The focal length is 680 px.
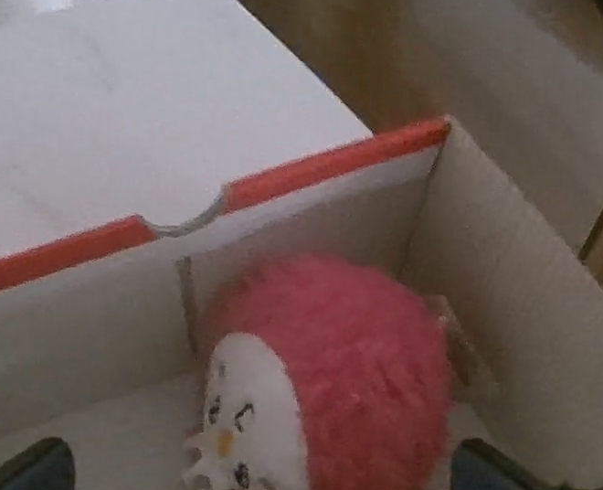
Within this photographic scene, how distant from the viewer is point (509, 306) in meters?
0.215

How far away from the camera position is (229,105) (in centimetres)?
36.8

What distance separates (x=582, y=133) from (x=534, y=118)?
11.9 centimetres

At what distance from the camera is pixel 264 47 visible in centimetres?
40.2

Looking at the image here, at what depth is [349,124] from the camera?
364 mm

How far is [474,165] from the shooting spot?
0.217 m

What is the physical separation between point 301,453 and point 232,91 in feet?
0.789

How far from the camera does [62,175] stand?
328 millimetres

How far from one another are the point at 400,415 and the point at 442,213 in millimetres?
76

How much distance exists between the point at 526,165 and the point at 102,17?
116.1cm

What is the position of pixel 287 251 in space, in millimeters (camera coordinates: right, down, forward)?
(-5, 2, 226)

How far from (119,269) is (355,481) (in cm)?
9.4

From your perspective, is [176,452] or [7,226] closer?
[176,452]

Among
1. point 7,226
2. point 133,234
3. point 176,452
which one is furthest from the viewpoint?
point 7,226

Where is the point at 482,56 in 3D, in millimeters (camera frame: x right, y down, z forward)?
(457, -478, 1637)

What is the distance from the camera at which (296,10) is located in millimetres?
1726

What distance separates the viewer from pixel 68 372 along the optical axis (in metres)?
0.229

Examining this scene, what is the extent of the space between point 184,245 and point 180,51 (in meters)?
0.227

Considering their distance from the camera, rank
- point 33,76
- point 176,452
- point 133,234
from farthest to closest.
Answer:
1. point 33,76
2. point 176,452
3. point 133,234

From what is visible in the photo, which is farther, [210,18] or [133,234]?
[210,18]

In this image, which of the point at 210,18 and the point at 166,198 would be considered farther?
the point at 210,18

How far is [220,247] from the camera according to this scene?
0.695 ft

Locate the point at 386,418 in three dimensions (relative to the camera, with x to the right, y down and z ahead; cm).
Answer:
(2.5, 4.9, 18.9)
